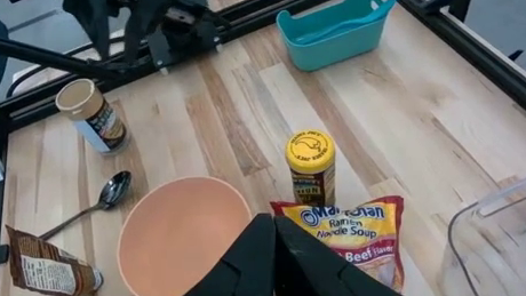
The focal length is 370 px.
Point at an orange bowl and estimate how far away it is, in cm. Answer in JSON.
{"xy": [186, 222], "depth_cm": 45.4}
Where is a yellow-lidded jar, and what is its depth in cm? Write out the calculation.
Pixel: (311, 148)
Edge pixels: (291, 168), (334, 168)
Size in pixels = 334 - 291 = 43 px
Actual size ≈ 4.4 cm
Depth = focal length × actual size / size in pixels = 370 × 4.4 / 43 = 37.9 cm
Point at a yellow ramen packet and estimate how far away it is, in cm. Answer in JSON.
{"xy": [359, 230], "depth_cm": 36.3}
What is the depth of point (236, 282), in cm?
6.5
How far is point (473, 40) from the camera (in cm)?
52.9
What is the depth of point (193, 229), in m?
0.453
